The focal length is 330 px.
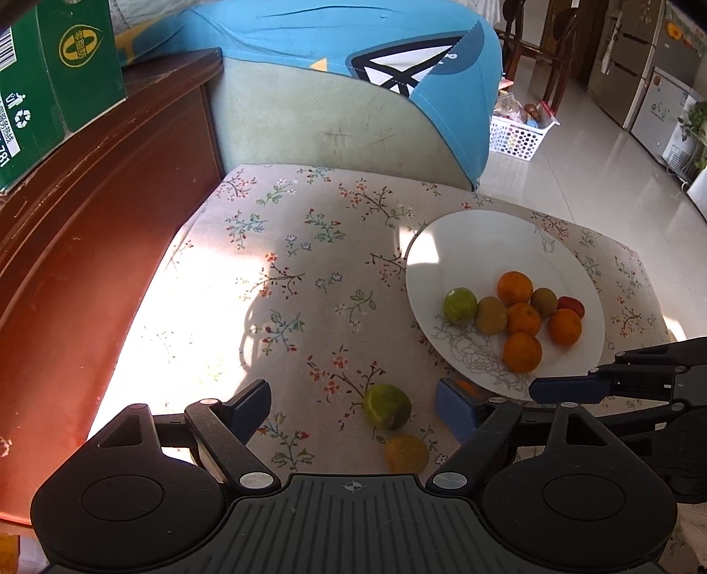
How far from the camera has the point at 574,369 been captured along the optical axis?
0.231 m

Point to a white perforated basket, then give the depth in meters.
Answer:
(522, 137), 1.005 meters

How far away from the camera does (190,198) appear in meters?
0.316

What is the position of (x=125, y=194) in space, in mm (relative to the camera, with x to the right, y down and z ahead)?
(-190, -92, 214)

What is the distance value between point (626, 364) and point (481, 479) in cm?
17.7

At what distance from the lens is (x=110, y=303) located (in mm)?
223

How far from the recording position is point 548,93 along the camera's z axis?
1.556 metres

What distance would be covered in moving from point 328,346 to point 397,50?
0.918 feet

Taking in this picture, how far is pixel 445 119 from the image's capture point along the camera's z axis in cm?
29.1

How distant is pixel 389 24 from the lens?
223mm

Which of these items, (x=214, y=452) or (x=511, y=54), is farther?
(x=511, y=54)

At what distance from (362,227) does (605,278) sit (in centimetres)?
29.2

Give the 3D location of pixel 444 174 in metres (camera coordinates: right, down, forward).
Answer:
(0.103, -0.151, 0.349)

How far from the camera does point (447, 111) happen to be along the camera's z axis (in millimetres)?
284

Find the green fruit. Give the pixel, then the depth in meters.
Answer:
(386, 405), 0.202 meters

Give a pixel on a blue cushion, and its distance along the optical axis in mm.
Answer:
[353, 48], 247 mm

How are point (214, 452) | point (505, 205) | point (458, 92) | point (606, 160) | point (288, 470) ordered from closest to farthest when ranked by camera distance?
point (214, 452)
point (288, 470)
point (458, 92)
point (505, 205)
point (606, 160)

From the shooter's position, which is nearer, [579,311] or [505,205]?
[579,311]

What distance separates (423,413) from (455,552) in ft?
0.625

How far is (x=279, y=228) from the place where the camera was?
0.317m
